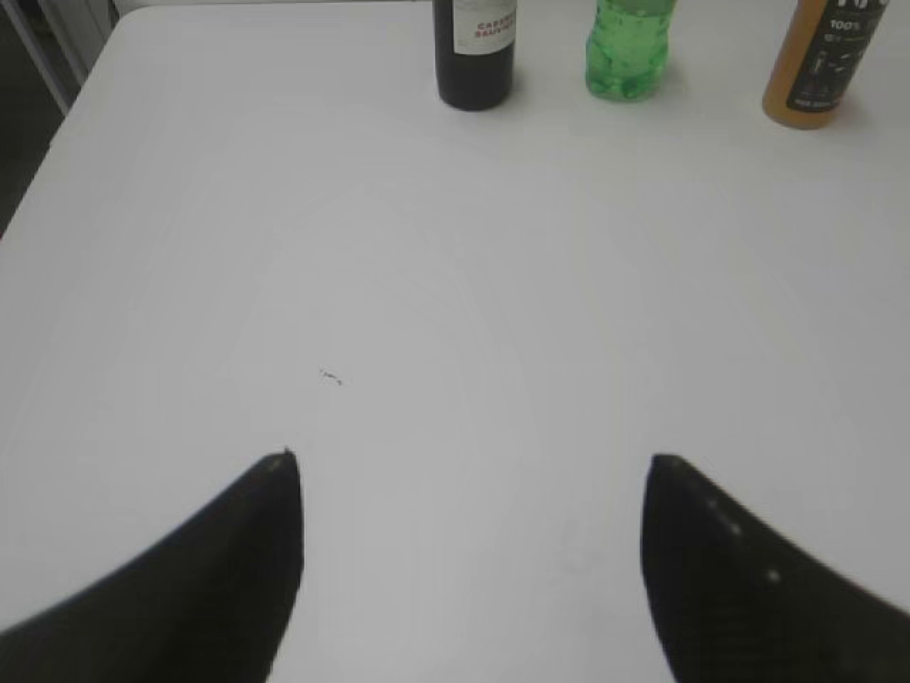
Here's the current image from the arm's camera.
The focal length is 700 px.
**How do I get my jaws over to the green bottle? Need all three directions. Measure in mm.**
right by 113 / up by 83 / forward by 427

